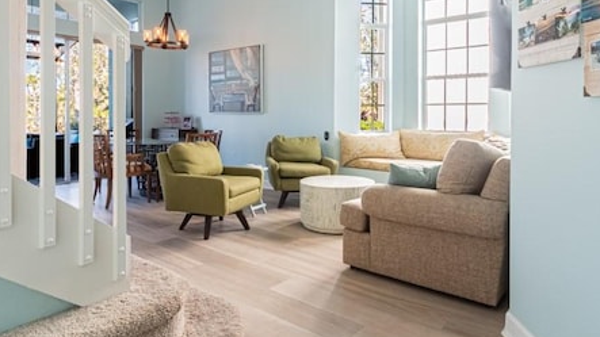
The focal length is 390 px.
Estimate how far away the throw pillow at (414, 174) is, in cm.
277.1
